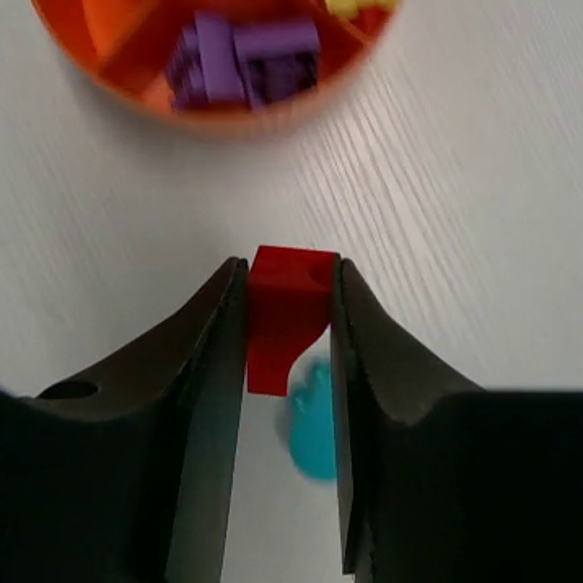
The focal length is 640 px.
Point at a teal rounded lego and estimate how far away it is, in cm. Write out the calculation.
Location: (311, 432)
Endpoints: (309, 371), (314, 479)
Span in the image = √((314 - 309)² + (479 - 371)²) = 108 px
Physical span ≈ 5.2 cm
Distance = focal length × physical span / span in the image = 640 × 5.2 / 108 = 30.8 cm
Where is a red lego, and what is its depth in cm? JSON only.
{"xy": [290, 280], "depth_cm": 13.7}
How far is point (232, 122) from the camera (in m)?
0.24
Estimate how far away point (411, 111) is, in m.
0.33
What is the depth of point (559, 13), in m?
0.34
